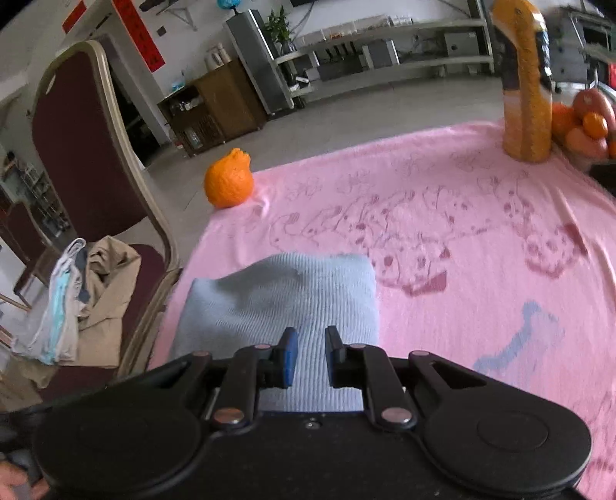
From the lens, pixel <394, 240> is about 13.2in away.
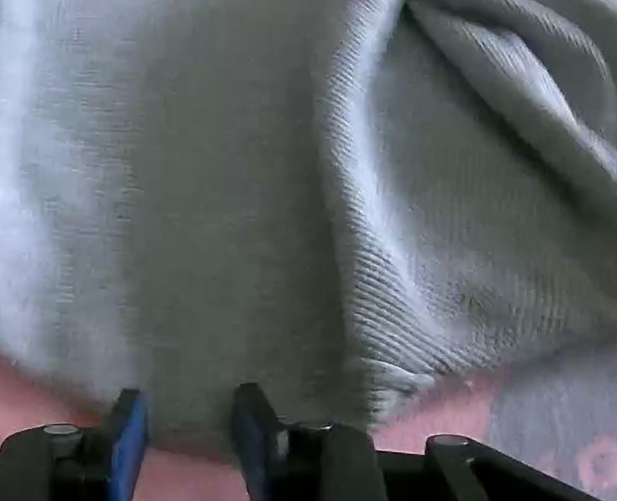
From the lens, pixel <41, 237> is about 7.1in away.
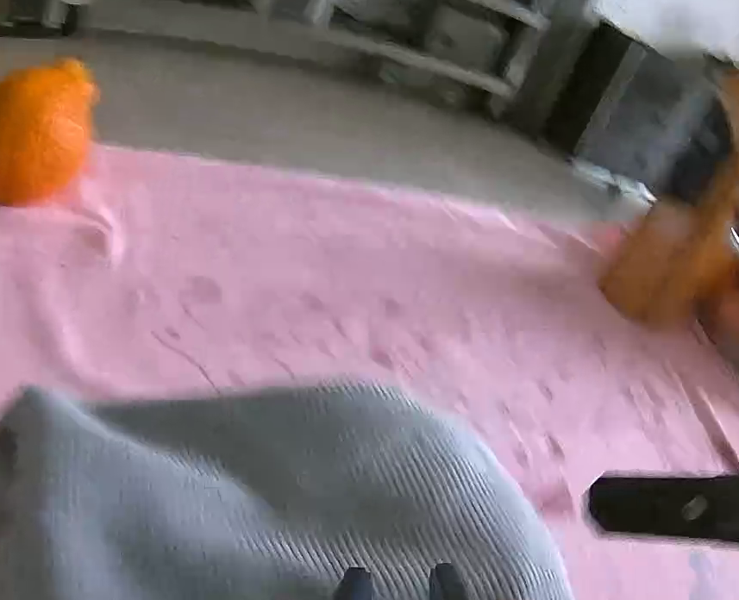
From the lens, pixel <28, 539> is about 6.3in away.
